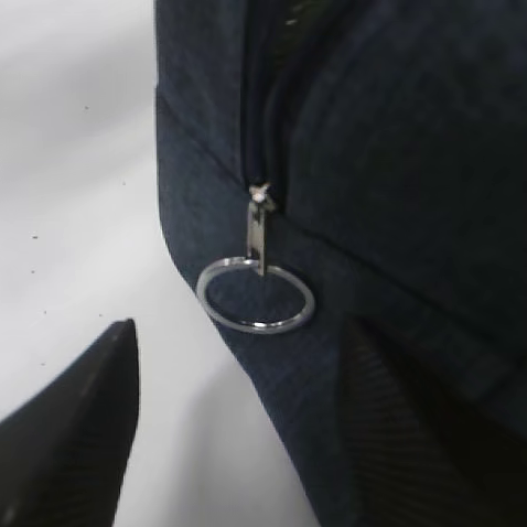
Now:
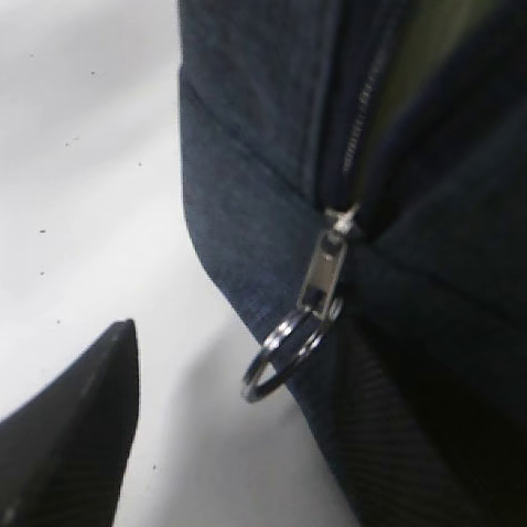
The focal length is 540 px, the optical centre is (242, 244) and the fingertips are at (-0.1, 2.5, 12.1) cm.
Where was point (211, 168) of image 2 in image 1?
[176, 165]
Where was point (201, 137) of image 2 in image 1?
[169, 139]
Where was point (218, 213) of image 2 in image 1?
[181, 207]
